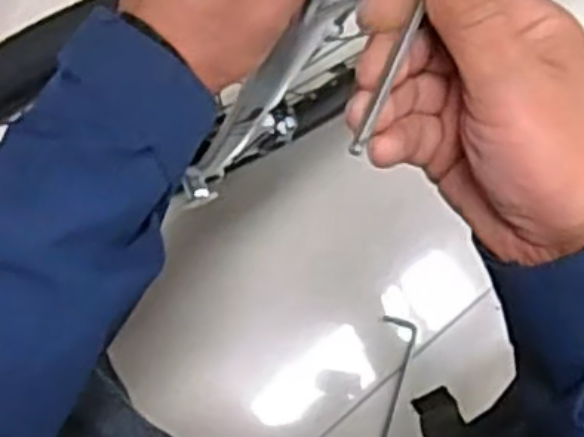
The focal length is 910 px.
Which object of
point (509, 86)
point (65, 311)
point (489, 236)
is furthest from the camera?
point (65, 311)

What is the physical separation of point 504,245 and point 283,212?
593 millimetres

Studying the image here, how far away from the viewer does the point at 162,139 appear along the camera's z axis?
0.43 m

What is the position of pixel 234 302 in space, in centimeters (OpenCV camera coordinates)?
(-5.8, 8.6, 92.4)

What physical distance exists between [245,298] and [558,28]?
626 mm

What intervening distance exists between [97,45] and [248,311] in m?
0.54

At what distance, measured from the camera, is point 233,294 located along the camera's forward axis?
925 mm

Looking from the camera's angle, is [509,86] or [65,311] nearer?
[509,86]

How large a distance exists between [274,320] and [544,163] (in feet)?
2.07

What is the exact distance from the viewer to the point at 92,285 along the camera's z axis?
406mm

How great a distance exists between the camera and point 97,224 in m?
0.41

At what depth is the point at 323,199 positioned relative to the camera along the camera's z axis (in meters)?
0.94

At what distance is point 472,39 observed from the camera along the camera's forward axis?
0.32m

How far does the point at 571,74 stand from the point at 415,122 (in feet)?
0.21

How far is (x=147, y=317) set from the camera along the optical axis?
896mm

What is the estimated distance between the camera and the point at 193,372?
0.90 meters

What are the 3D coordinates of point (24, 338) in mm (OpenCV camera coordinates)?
(-113, 51, 385)

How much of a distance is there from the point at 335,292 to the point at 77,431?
41.8 cm

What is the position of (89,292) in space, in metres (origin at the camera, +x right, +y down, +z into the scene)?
(-0.090, 0.033, 0.404)

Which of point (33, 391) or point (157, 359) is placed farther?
point (157, 359)

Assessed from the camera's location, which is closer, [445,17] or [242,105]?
[445,17]

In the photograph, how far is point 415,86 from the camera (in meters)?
0.36

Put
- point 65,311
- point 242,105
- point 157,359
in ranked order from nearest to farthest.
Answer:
point 65,311 < point 242,105 < point 157,359
